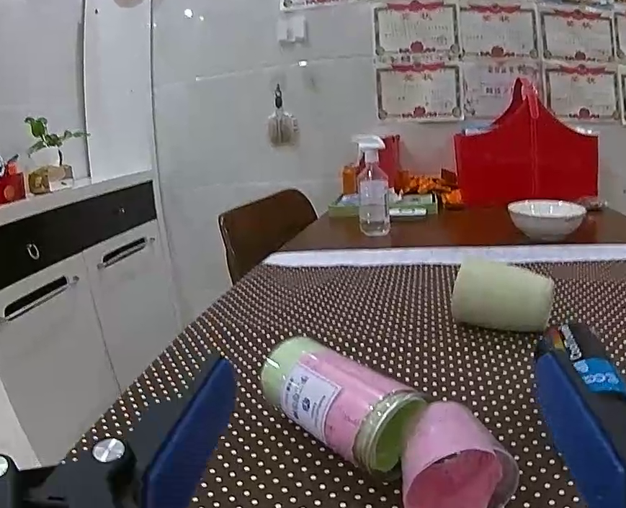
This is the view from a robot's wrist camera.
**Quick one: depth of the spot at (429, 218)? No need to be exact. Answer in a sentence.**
The camera is 1.1 metres from the spot at (429, 218).

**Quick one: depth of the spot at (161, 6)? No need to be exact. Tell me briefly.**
1.4 metres, roughly.

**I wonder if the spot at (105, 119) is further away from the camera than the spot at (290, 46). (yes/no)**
yes

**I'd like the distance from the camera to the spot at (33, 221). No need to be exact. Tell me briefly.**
Approximately 1.0 metres.

